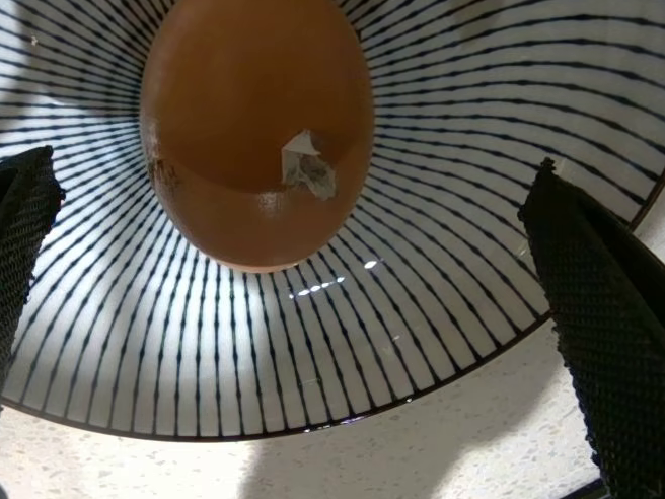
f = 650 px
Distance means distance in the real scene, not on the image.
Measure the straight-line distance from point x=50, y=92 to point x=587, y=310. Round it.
0.11 m
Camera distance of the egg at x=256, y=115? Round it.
0.10 m
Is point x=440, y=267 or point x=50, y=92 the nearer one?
point x=50, y=92
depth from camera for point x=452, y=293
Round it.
0.18 m
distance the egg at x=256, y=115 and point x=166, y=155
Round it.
0.02 m
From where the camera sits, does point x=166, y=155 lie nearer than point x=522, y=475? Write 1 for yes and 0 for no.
1
